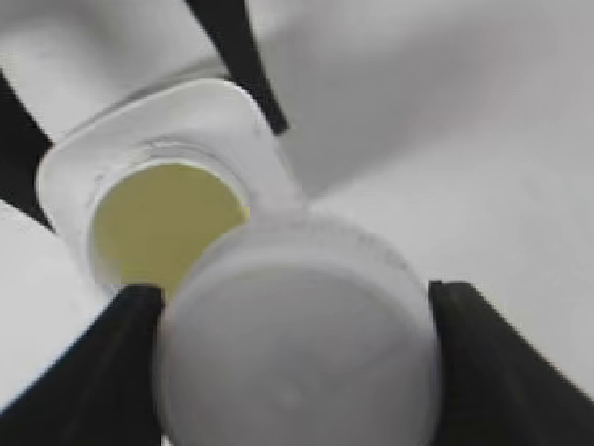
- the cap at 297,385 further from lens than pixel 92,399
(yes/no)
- Yes
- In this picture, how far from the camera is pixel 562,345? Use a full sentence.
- Pixel 562,345 is at a depth of 29.1 cm.
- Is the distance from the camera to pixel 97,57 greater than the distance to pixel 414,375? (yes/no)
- Yes
